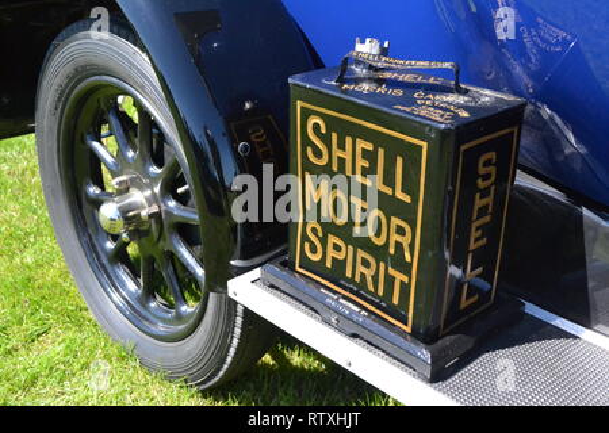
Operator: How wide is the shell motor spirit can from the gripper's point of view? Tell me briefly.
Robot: I'd put it at 0.27 m.
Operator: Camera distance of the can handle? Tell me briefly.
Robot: I'd say 1.24 m.
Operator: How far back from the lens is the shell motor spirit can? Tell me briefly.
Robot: About 1.20 m from the camera.
